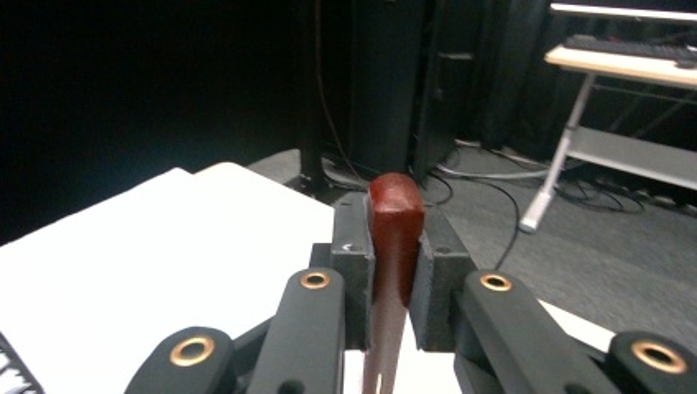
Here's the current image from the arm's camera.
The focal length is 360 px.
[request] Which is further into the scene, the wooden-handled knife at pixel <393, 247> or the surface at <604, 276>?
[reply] the surface at <604, 276>
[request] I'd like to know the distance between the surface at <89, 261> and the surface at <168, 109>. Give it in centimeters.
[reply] 81.6 cm
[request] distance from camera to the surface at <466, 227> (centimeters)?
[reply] 163.7 cm
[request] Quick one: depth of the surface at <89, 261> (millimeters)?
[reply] 439 mm
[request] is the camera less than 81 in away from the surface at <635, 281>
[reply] yes
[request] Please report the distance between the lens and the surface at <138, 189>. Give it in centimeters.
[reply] 56.9 cm
